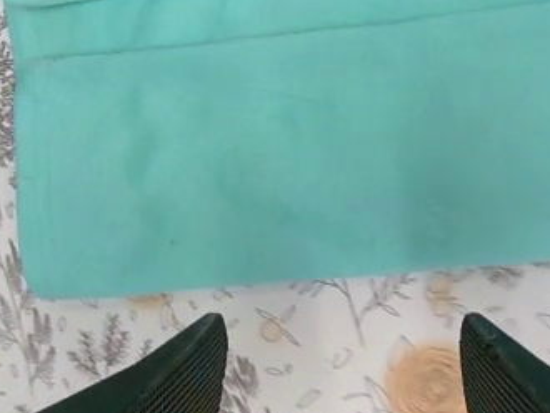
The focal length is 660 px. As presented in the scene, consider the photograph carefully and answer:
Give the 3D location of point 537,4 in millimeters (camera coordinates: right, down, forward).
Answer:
(101, -78, 248)

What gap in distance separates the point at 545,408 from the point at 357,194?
7.56 inches

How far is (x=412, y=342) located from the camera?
0.274 metres

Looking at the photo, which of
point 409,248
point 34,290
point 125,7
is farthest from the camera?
point 34,290

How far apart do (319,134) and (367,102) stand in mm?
24

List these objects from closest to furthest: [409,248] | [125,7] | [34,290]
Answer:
[409,248], [125,7], [34,290]

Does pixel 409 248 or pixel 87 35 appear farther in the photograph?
pixel 87 35

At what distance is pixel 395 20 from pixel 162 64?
101mm

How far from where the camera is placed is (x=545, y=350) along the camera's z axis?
0.853ft

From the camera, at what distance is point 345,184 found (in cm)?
27.5

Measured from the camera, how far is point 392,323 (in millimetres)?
276

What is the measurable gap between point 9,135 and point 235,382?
152 millimetres

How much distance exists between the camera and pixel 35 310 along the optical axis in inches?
12.58

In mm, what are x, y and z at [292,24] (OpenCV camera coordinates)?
(8, -74, 274)

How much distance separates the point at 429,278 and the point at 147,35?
158 millimetres

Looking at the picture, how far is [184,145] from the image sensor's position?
0.291m

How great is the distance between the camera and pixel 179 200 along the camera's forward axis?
0.967 feet

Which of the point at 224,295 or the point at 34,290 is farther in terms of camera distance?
the point at 34,290

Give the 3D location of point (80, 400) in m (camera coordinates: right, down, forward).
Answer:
(-0.028, 0.028, 0.097)

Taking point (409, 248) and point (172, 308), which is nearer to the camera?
point (409, 248)

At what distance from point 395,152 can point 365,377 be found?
3.88 inches

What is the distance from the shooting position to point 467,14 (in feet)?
0.836

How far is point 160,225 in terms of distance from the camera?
0.978ft
